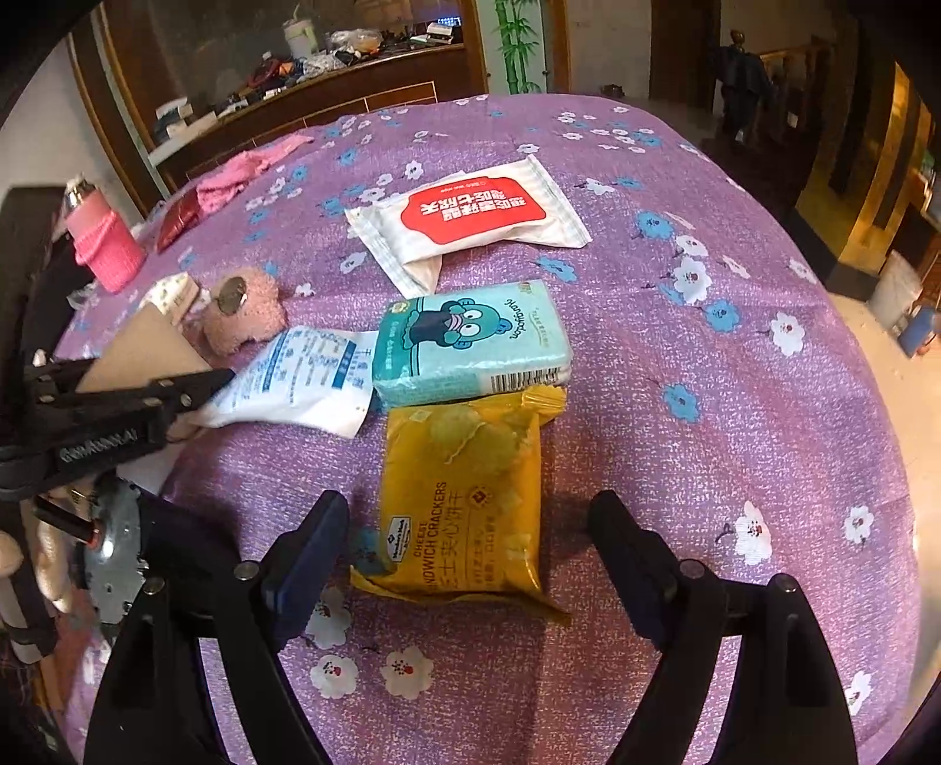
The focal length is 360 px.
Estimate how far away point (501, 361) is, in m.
0.13
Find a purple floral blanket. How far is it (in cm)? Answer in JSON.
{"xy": [727, 405], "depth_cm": 12.6}
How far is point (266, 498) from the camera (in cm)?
13.0
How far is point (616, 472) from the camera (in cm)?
12.1
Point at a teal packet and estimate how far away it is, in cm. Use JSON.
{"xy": [469, 343], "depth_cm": 13.1}
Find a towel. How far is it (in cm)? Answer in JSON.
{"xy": [217, 189], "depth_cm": 33.5}
